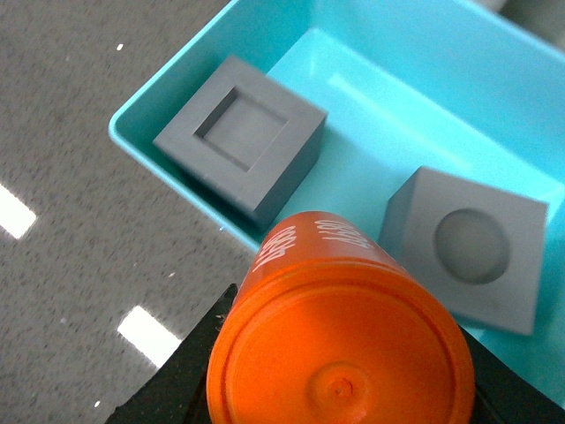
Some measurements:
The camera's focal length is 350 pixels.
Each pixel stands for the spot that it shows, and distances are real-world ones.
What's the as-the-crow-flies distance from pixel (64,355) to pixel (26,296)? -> roughly 6.4 centimetres
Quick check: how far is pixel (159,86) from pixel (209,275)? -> That's roughly 15.7 centimetres.
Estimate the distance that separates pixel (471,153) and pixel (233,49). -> I'd say 23.6 centimetres.
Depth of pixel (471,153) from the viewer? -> Its depth is about 33.0 centimetres.
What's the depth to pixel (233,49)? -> It's roughly 28.6 centimetres from the lens.
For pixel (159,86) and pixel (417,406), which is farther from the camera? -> The farther one is pixel (159,86).
